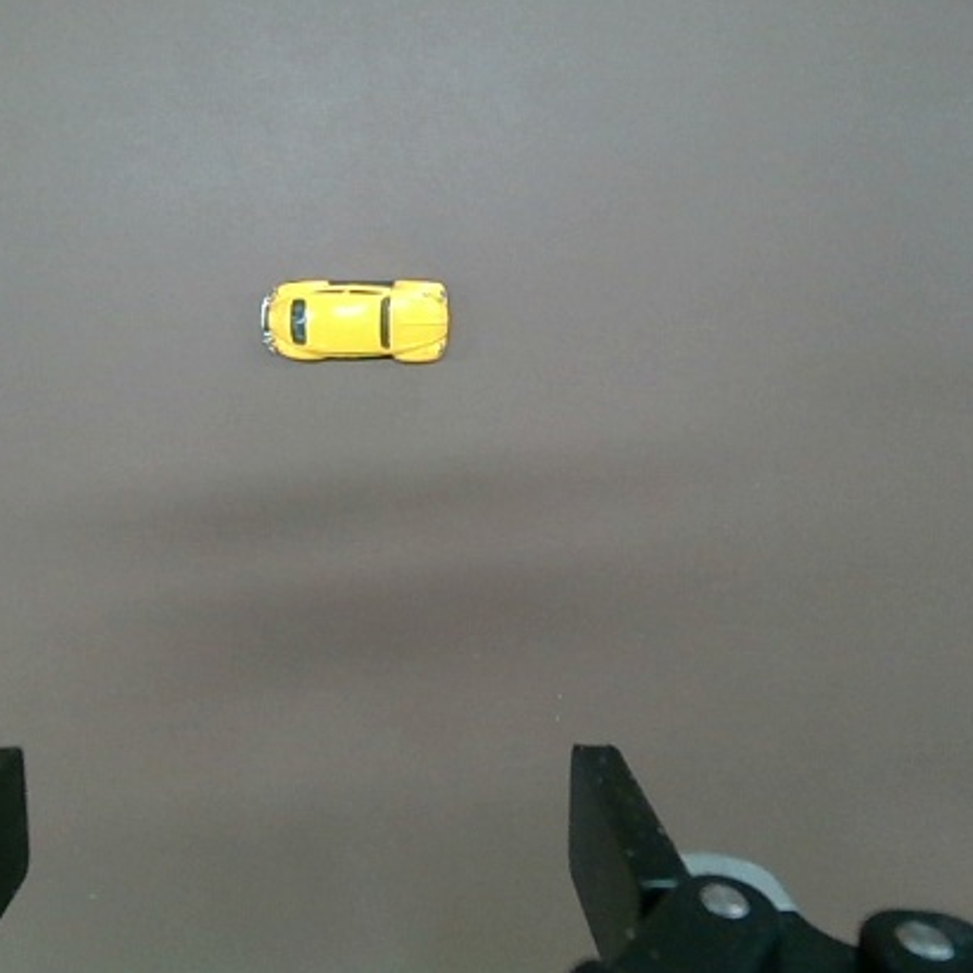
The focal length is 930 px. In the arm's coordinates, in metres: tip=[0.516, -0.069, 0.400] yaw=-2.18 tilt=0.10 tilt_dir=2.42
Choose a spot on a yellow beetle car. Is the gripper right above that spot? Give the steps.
Yellow beetle car: at (317, 322)
Spot straight below the gripper: (349, 395)
Gap right in the image ~ -0.017 m
Gap up in the image ~ 0.047 m
Image right, in the arm's axes = (cos(yaw), sin(yaw)) = (cos(-2.18), sin(-2.18)) = (-0.572, -0.820)
Image up, in the arm's axes = (-sin(yaw), cos(yaw)) = (0.820, -0.572)
Move = gap right * image right + gap up * image up = -0.017 * (-0.572, -0.820) + 0.047 * (0.820, -0.572) = (0.048, -0.013) m
Target = tip + move = (0.516, -0.069) + (0.048, -0.013) = (0.564, -0.082) m
Distance to move = sqrt(0.048**2 + (-0.013)**2) = 0.050 m
Lined up (within 0.02 m)? 0.050 >= 0.02, so no
